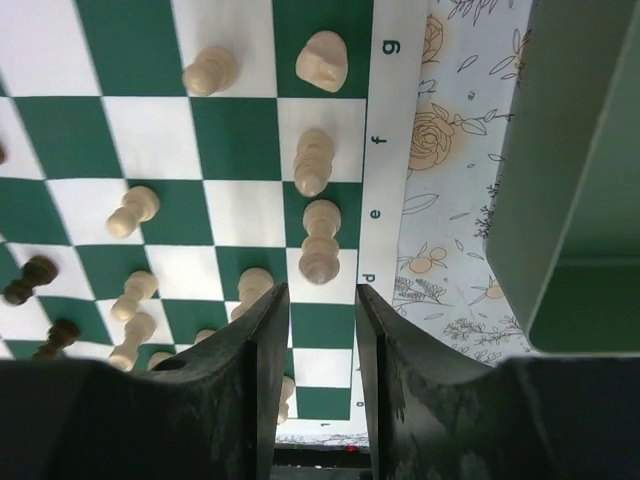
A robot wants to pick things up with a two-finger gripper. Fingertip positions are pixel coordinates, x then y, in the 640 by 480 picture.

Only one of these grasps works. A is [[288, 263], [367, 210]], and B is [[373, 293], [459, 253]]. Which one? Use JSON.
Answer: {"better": "A", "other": "misses"}

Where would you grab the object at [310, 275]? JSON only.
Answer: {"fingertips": [[278, 228], [362, 234]]}

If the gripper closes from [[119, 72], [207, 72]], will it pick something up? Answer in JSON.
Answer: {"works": false, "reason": "finger_hits_object"}

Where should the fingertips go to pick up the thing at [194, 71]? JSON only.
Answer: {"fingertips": [[169, 67], [259, 72]]}

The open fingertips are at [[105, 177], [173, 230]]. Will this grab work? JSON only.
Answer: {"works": true}

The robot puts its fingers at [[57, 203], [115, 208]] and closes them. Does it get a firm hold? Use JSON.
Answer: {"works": false, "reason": "misses"}

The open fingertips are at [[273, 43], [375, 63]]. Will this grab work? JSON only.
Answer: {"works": true}

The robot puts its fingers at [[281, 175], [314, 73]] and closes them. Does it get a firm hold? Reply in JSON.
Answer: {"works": false, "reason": "finger_hits_object"}

